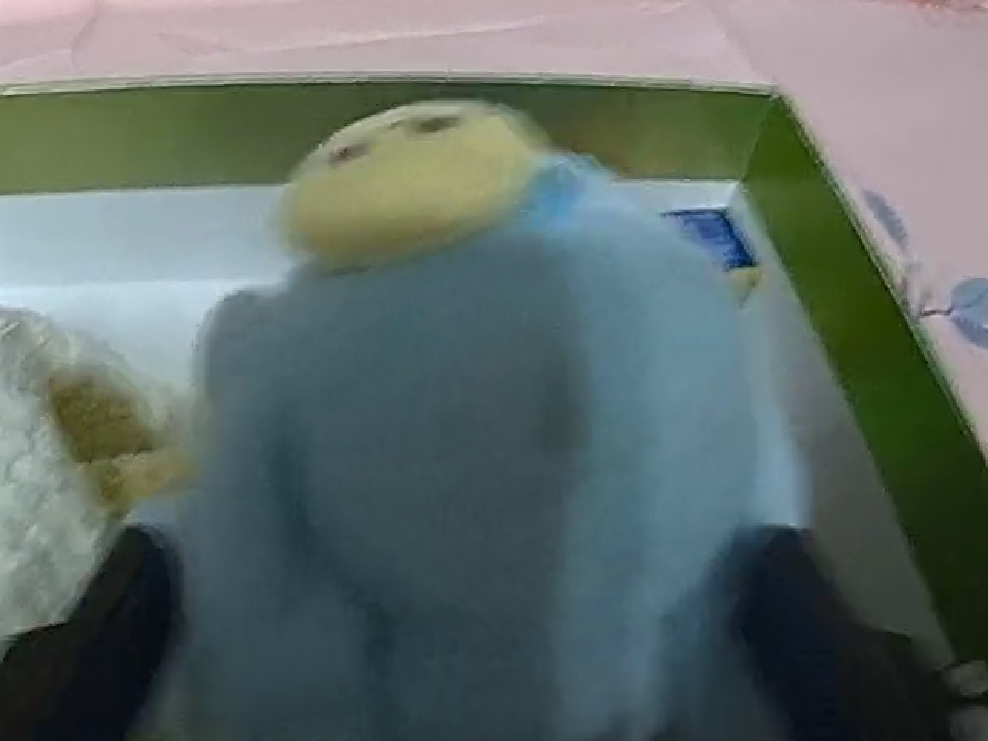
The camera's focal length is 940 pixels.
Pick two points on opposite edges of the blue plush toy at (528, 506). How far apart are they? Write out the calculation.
Real span: about 6.9 cm
Opposite edges: (188, 495), (753, 514)
Span in pixels = sqrt((753 - 188)^2 + (514 - 495)^2) = 565 px
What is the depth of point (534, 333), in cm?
10.4
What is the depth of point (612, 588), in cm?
10.5
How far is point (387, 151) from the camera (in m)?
0.106
